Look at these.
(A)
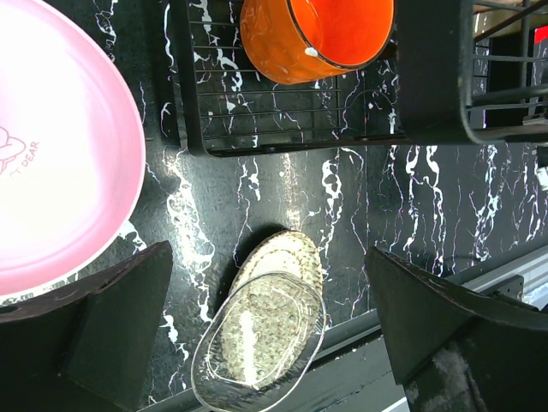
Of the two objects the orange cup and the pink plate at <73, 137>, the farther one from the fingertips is the pink plate.
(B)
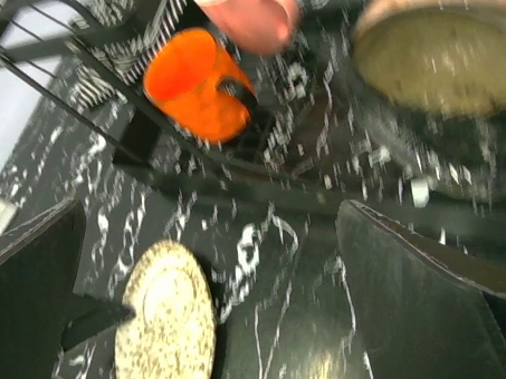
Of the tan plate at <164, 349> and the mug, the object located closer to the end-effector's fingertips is the mug.
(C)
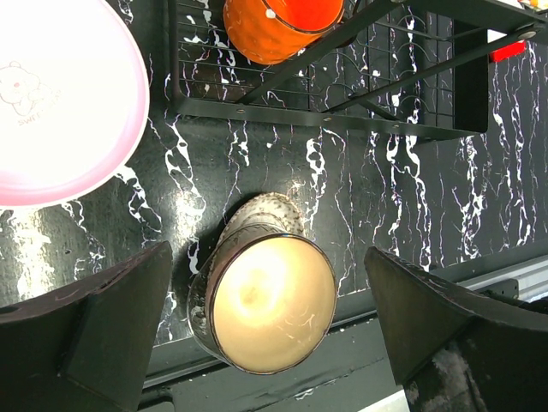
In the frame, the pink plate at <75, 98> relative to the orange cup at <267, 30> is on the left.
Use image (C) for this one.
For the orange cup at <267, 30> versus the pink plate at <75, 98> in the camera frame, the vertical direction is up.
